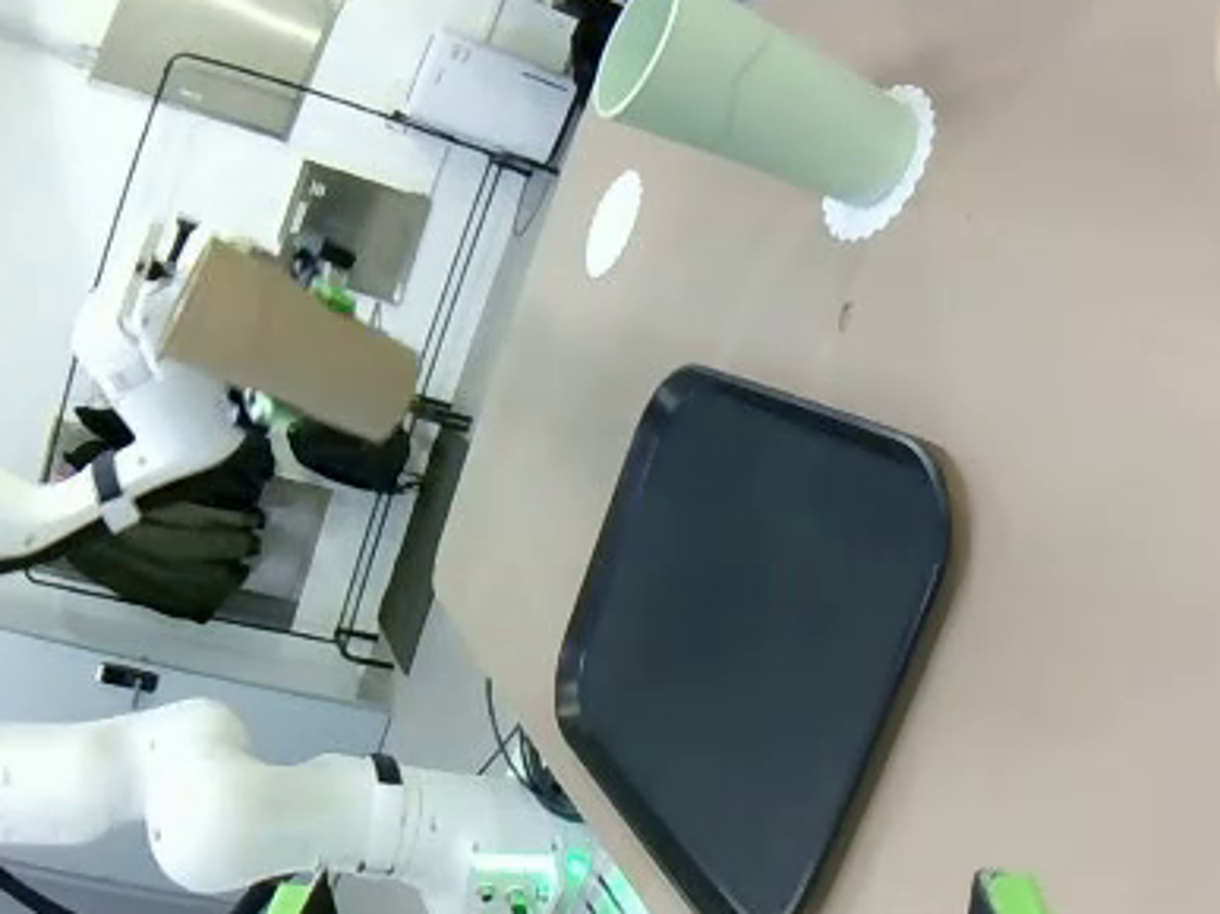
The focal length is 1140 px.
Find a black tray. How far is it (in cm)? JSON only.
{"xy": [777, 546], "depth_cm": 60.7}
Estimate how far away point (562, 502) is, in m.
0.899
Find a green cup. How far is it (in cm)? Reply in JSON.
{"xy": [698, 74], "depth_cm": 50.9}
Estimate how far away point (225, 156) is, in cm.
384.9
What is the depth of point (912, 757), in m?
0.481
